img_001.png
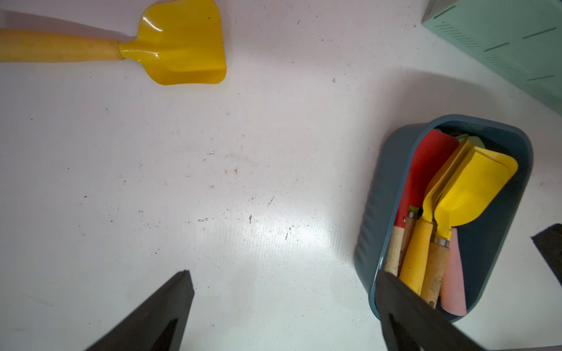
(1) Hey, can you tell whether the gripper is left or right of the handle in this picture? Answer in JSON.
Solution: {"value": "right"}
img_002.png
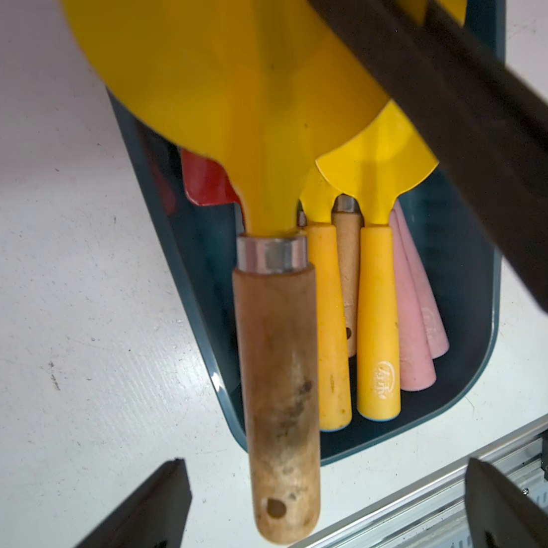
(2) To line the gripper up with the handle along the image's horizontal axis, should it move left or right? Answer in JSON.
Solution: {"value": "right"}
